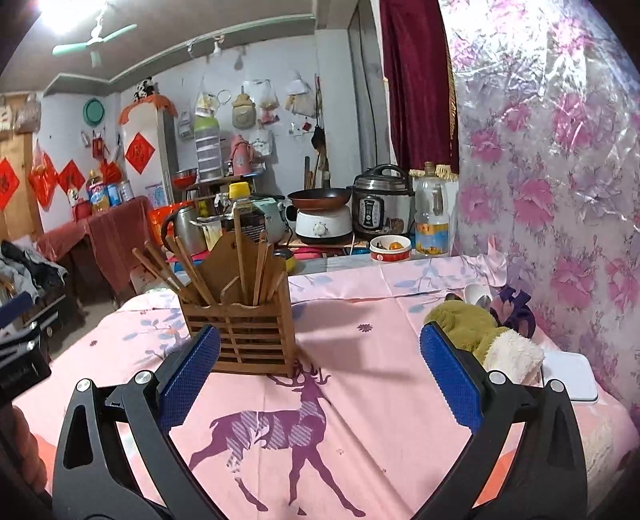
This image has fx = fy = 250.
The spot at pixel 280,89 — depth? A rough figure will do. I'd estimate 1996 mm.
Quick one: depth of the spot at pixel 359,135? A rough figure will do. Roughly 2045 mm from the viewpoint.
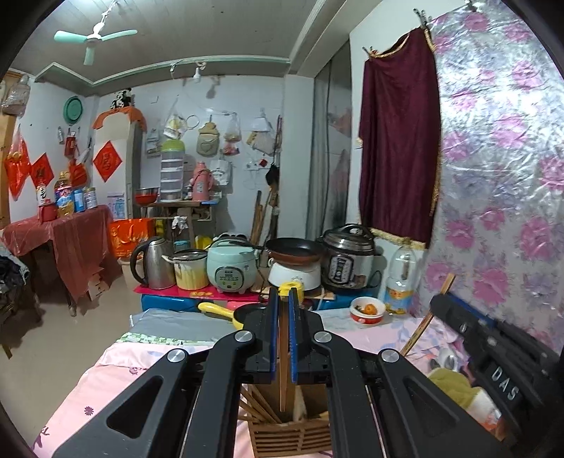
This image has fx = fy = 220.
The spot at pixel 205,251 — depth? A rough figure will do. I'd estimate 914 mm.
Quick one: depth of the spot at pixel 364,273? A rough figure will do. Roughly 897 mm from the viewpoint.
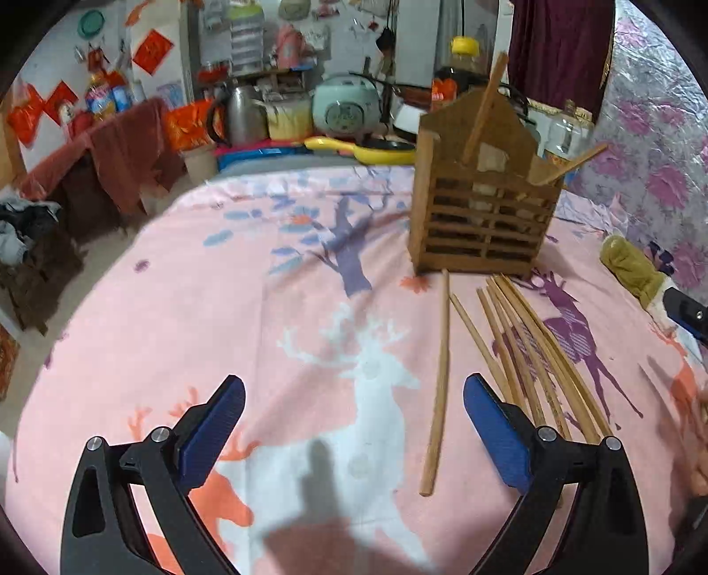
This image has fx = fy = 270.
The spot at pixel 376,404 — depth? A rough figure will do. I'd estimate 166 mm.
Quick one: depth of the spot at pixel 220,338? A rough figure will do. Roughly 197 mm from the viewpoint.
